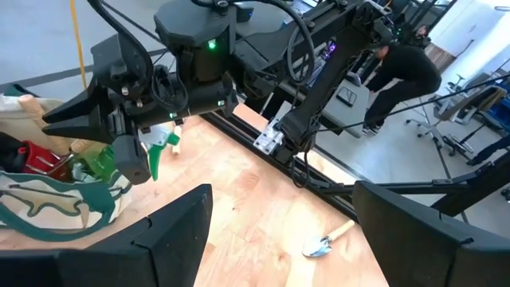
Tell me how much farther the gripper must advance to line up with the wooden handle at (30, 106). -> 21.4 centimetres
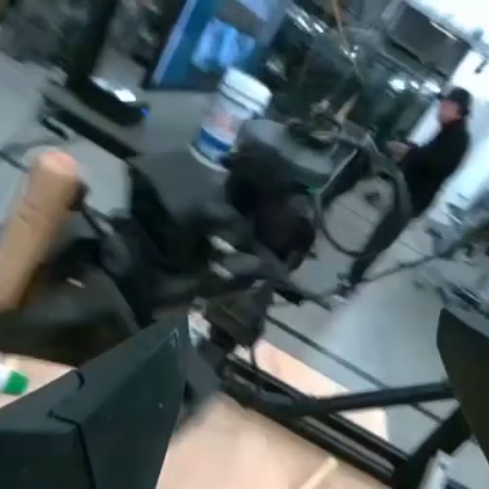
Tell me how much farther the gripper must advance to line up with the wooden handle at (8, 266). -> 9.4 centimetres
